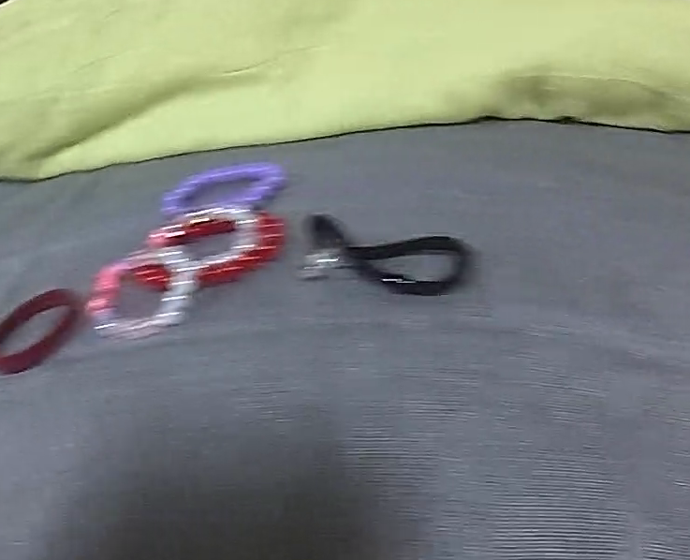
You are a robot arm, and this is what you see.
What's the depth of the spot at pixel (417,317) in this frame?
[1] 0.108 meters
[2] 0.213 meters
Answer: [2] 0.213 meters
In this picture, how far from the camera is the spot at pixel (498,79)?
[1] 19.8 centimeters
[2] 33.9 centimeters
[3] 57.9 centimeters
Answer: [2] 33.9 centimeters
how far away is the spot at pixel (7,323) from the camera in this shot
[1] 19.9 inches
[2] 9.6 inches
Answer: [2] 9.6 inches
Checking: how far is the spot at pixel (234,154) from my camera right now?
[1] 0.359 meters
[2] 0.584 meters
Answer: [1] 0.359 meters
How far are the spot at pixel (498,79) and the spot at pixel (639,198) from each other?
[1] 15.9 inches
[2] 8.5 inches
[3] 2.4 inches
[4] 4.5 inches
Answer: [4] 4.5 inches
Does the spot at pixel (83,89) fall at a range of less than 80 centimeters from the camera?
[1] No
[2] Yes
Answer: [2] Yes
